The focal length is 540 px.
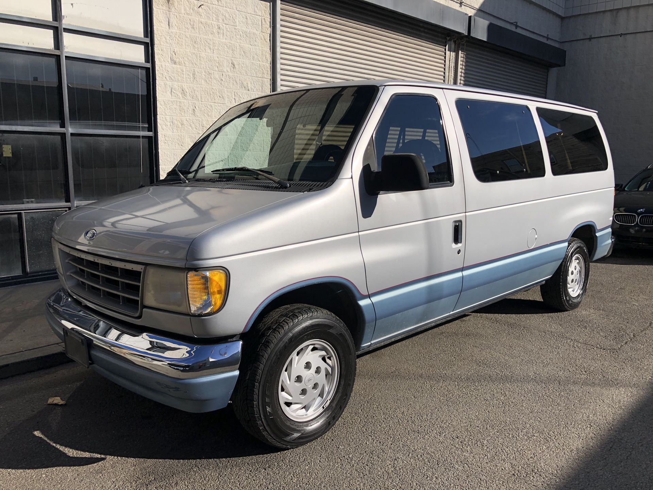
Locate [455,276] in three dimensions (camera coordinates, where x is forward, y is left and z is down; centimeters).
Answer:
(399, -95, 23)

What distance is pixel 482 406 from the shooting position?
362 cm

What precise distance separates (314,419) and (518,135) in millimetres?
3076

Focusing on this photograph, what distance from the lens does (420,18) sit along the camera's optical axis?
11.1 metres

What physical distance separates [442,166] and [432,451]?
194 cm

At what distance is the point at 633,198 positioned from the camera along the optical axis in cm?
918

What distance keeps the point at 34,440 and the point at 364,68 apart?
8.87m

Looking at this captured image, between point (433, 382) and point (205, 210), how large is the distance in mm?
2131

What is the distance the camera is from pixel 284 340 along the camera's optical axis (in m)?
2.86

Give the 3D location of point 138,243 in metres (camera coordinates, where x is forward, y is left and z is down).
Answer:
(2.79, 0.97, -0.01)

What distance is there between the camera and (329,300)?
343 cm

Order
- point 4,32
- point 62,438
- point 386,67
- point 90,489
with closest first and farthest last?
1. point 90,489
2. point 62,438
3. point 4,32
4. point 386,67

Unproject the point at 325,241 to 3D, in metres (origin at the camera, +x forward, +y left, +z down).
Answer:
(3.11, 0.00, -0.02)

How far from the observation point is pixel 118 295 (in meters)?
3.00

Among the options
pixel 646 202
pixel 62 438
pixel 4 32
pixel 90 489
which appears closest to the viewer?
pixel 90 489

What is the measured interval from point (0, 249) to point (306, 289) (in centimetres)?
507

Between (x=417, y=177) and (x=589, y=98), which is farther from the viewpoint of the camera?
(x=589, y=98)

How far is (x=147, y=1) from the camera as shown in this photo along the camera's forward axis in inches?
281

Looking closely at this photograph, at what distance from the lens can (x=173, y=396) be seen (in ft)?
8.80

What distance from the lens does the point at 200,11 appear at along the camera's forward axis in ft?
24.9

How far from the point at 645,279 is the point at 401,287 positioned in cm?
533

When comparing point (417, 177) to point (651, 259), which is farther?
point (651, 259)
